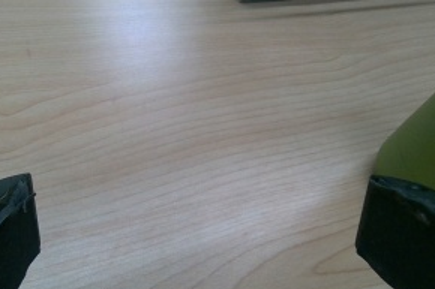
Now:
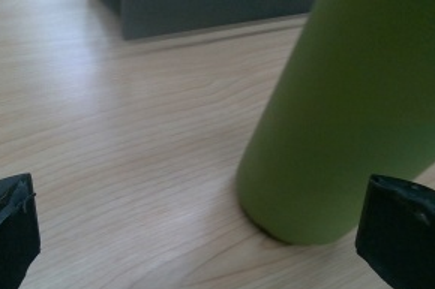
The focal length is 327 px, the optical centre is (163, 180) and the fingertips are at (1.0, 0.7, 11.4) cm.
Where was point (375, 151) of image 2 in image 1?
out of view
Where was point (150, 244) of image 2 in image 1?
[280, 223]
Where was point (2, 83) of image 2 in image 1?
[117, 36]
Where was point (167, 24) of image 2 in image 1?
out of view
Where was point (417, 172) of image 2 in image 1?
out of view
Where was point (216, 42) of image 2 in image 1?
[341, 14]
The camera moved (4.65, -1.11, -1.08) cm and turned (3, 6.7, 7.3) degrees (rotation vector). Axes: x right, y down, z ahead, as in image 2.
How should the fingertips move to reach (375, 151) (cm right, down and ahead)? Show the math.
Match in image 1: out of view, so can't triangulate
Depth ≈ 12.0 cm
Right of the camera = (x - centre x) * depth / focal length = (375 - 163) * 12.0 / 327 = 7.8 cm
Down from the camera = (y - centre y) * depth / focal length = (151 - 180) * 12.0 / 327 = -1.1 cm
From the fingertips = (right, down, depth) - fingertips = (7.8, -1.1, 12.0) - (1.0, 0.7, 11.4) = (6.8, -1.8, 0.6) cm
If I closed now, would that point be between the fingertips? no
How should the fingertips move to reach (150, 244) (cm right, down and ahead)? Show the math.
Match in image 1: (280, 223)
Lens distortion: small
Corrected for the turn = (280, 223) rotated by (-3, -6.7, -7.3) degrees = (245, 226)
Disparity in x = 245 - 150 = 95 px
Pixels from centre = 245 - 163 = 82 px
Depth = (focal length * move right - pixels from centre * move ahead) / disparity = (327 * 4.65 - 82 * (-1.08)) / 95 = (1520.55 - (-88.56)) / 95 = 1609.11 / 95 = 16.9 cm
Right of the camera = (x - centre x) * depth / focal length = (150 - 163) * 16.9 / 327 = -0.7 cm
Down from the camera = (y - centre y) * depth / focal length = (244 - 180) * 16.9 / 327 = 3.3 cm
From the fingertips = (right, down, depth) - fingertips = (-0.7, 3.3, 16.9) - (1.0, 0.7, 11.4) = (-1.7, 2.6, 5.5) cm
If I closed now, would that point be between the fingertips? no
